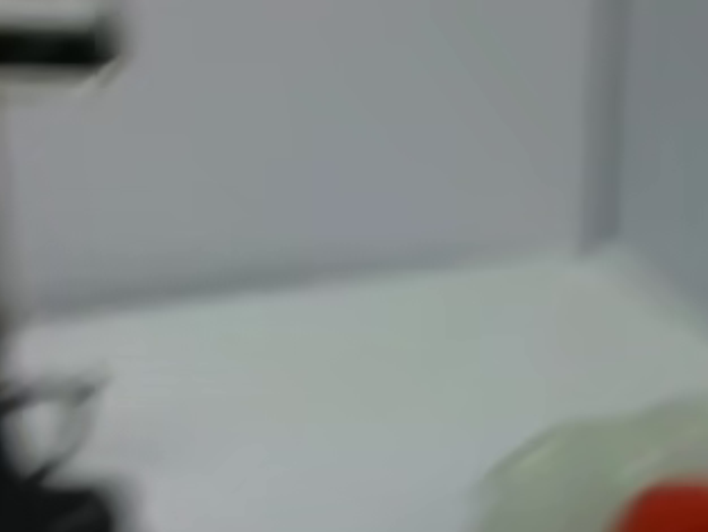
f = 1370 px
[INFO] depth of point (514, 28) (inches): 36
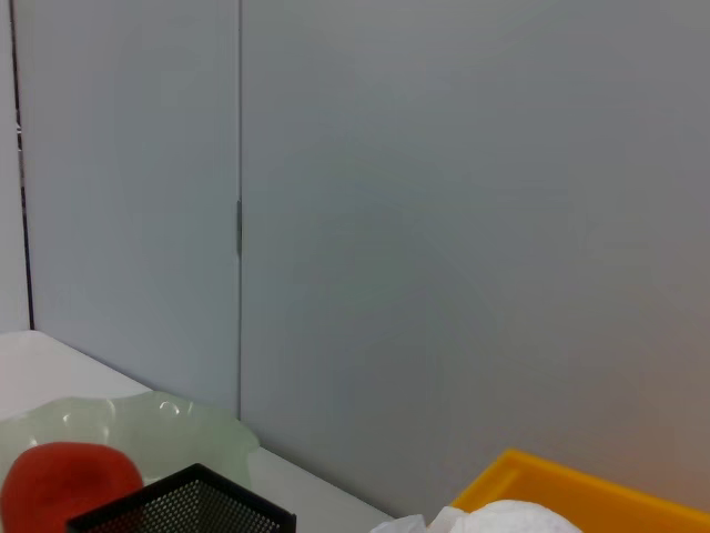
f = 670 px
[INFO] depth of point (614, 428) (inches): 16
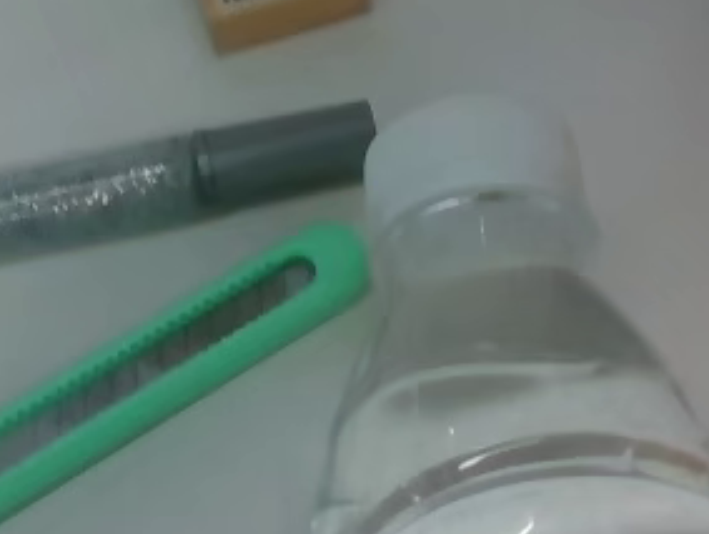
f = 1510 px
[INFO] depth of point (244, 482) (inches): 10
